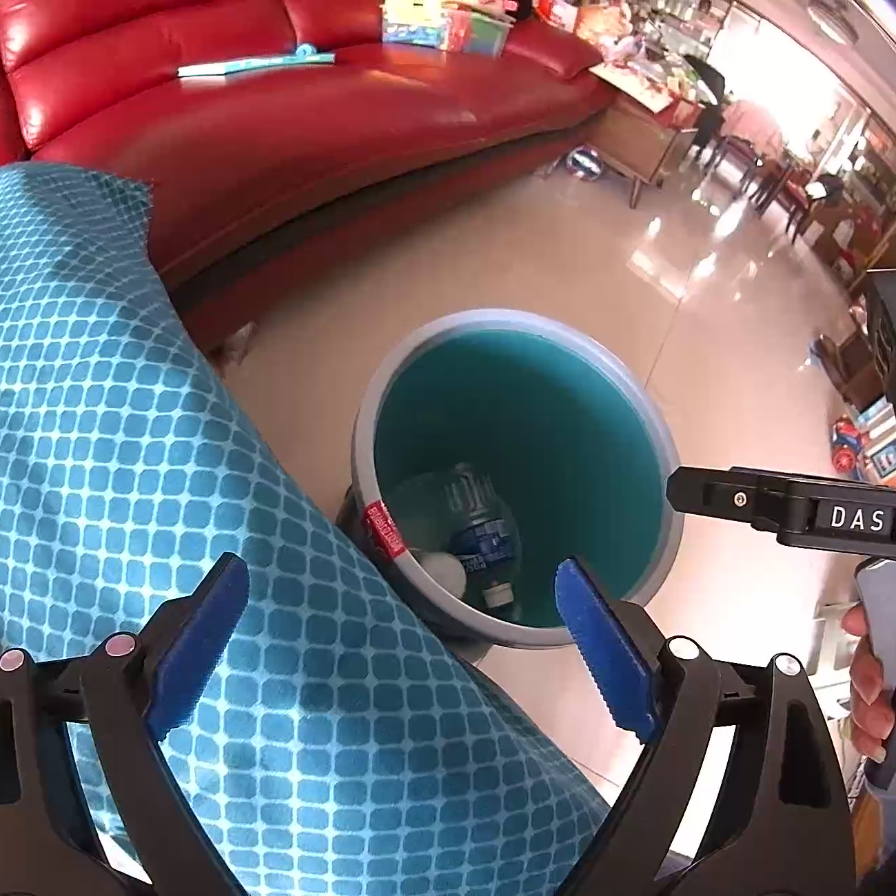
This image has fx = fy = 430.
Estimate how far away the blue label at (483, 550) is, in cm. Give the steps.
Actual size ~ 4.6 cm
Edge pixels: (474, 525), (490, 568)
Size in pixels = sqrt((490 - 474)**2 + (568 - 525)**2) = 46 px
Depth = focal length * actual size / size in pixels = 430 * 4.6 / 46 = 43.0 cm
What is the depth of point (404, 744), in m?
0.11
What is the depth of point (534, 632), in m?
0.20
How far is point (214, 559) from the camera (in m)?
0.13
